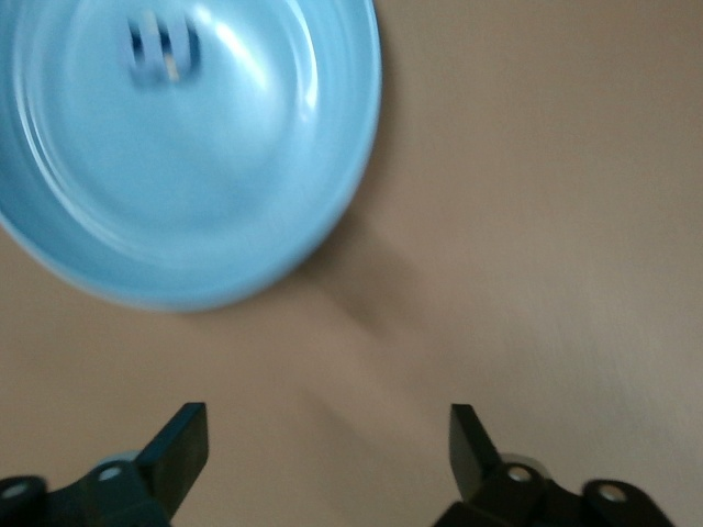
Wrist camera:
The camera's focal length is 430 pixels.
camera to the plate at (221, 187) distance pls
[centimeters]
20.3 cm.

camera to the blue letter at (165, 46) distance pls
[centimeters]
19.4 cm.

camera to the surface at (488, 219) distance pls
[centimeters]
20.0 cm.

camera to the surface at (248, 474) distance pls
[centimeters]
23.5 cm.

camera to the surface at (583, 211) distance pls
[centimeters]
19.5 cm.

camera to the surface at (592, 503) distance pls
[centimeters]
9.4 cm.

